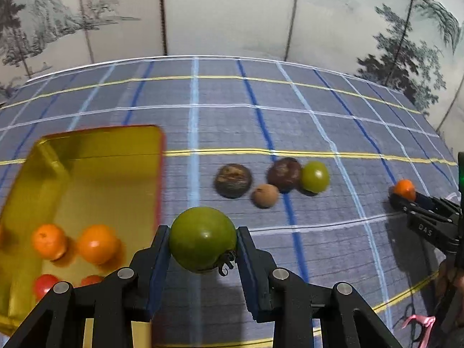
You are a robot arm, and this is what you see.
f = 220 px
Would the camera flash's light be weaker by the time it reached the round green fruit located at (201, 233) than at the tangerine located at (98, 242)? no
If the column index for the tangerine located at (98, 242) were accidentally copied from the round green fruit located at (201, 233), would it be too large or too small, with columns numbered left to right? too large
After turning the printed photo 360 degrees, which side of the round green fruit located at (201, 233) is the tangerine located at (98, 242) on, right or left? left
